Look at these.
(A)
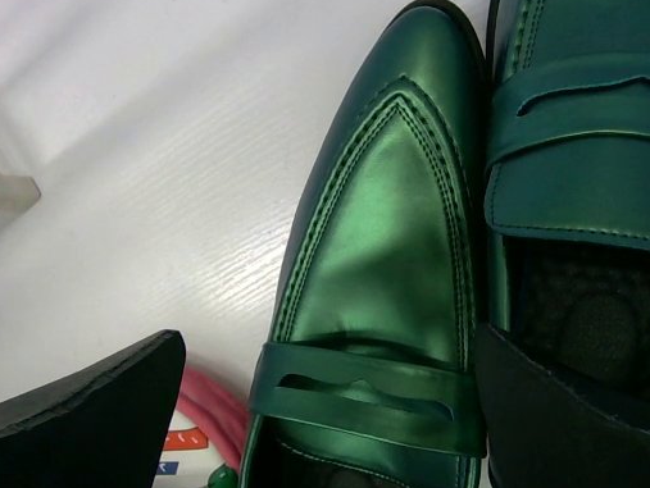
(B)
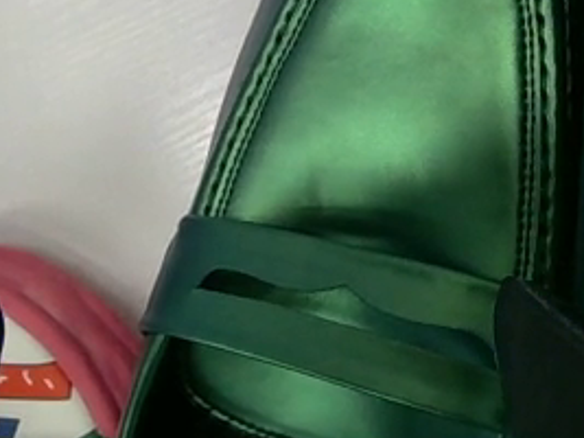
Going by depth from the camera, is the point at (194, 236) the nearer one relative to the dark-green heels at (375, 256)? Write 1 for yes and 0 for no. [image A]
0

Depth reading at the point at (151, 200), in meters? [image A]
About 0.285 metres from the camera.

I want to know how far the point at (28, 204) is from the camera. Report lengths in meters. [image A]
0.306 metres, roughly.

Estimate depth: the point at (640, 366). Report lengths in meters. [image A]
Depth: 0.184 metres.

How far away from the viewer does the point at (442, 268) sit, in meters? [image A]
Approximately 0.188 metres.

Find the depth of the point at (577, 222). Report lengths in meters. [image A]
Estimated at 0.134 metres.

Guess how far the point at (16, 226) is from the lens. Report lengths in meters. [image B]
Looks like 0.292 metres.

